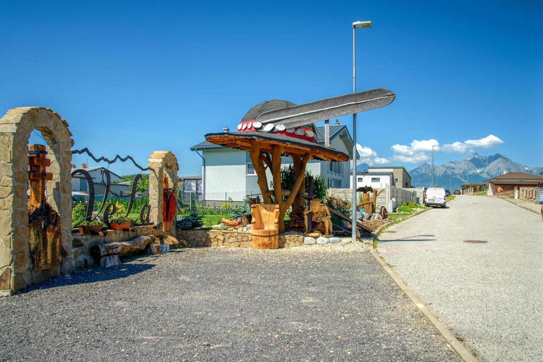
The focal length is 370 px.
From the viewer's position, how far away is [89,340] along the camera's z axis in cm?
407

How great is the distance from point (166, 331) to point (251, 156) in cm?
696

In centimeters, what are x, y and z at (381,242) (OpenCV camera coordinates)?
(371, 208, 1228)

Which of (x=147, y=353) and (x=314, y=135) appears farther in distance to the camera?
(x=314, y=135)

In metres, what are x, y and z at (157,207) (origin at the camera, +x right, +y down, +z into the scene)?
(-3.28, 0.77, 10.53)

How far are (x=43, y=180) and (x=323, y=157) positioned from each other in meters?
8.68

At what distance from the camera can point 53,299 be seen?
18.1 feet

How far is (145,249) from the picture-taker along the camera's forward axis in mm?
9680

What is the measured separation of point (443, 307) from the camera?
5395 mm

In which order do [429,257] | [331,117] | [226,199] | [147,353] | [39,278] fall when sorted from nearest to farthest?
[147,353] → [39,278] → [429,257] → [331,117] → [226,199]

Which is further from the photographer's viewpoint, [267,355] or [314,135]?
[314,135]

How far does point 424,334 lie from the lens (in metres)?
4.39

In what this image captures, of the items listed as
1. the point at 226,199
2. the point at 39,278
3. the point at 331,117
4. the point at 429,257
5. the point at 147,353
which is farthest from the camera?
the point at 226,199

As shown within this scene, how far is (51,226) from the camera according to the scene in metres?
6.56

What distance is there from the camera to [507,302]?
5.62 meters

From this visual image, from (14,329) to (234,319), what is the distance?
262 cm

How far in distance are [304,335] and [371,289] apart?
2501 mm

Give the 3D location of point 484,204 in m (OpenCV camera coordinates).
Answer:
(20.92, 2.29, 35.81)

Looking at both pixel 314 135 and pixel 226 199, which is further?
pixel 226 199

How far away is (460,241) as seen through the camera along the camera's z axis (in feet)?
40.4

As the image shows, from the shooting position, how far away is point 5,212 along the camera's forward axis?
5.77m

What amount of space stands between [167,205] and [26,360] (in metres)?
7.41

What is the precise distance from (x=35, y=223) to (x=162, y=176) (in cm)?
472
